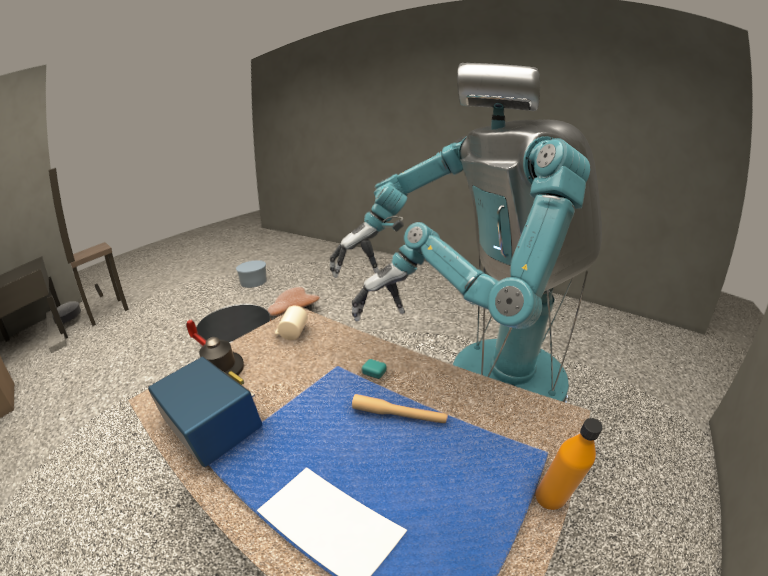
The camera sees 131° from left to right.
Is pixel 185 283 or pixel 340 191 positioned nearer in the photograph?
pixel 185 283

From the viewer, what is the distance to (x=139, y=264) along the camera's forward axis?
3.04m

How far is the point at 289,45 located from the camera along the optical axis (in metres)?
2.81

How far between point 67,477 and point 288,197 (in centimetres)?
337.7

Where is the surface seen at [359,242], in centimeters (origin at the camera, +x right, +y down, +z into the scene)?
(-6.6, -12.2, 88.8)

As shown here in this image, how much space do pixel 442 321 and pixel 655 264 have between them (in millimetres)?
1569

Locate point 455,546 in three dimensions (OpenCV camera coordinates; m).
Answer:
(0.121, 0.438, 0.440)

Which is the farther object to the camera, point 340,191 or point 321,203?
point 321,203

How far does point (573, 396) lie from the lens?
1326mm

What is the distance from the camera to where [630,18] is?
1.22m

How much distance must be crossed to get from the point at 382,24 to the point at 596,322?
285.0 centimetres

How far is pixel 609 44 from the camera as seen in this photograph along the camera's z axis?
1.40 metres

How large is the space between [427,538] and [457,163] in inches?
40.20

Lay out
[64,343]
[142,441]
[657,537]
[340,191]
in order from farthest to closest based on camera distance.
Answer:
[340,191]
[64,343]
[142,441]
[657,537]

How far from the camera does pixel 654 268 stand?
1777 millimetres

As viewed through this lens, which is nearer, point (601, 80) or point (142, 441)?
point (142, 441)

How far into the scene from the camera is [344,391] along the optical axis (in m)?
0.82

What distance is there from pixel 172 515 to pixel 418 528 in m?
0.91

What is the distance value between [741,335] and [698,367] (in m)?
0.97

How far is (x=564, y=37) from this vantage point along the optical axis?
61.19 inches

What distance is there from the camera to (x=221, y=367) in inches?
33.55

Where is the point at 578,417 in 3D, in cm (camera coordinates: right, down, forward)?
(49.0, 32.6, 70.2)

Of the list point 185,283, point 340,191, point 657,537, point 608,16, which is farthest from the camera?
point 340,191
